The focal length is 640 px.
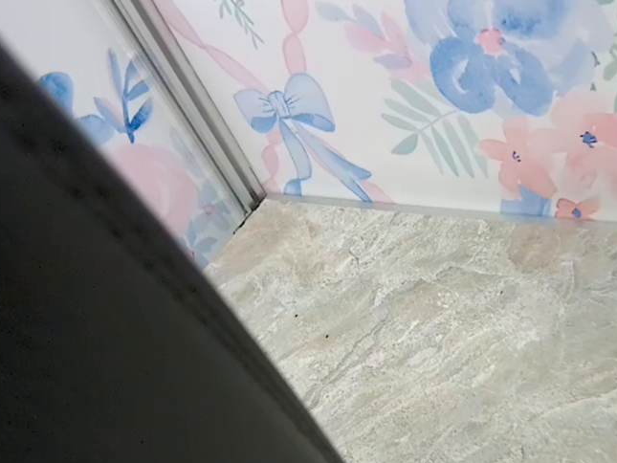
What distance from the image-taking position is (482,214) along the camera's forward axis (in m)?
0.543

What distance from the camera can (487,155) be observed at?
56.1 centimetres

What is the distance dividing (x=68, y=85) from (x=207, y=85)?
142 mm

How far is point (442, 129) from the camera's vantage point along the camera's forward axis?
1.898ft

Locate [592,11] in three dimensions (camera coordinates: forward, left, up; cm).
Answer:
(42.5, -18.8, 13.3)

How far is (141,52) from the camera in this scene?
2.467 ft

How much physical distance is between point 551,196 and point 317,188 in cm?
26.3

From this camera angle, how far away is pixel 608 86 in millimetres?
449

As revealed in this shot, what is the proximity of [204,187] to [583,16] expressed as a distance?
1.623 ft

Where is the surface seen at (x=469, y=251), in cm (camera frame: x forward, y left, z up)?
(51.5, -13.2, -1.7)

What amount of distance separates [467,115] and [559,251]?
0.464 feet

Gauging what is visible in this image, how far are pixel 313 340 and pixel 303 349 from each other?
0.036 ft

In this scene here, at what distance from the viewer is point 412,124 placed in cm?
59.9

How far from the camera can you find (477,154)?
1.868 feet

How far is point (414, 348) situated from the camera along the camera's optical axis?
1.529 ft

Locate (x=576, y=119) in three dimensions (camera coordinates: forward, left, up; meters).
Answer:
(0.481, -0.204, 0.078)

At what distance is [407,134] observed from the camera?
61.3cm
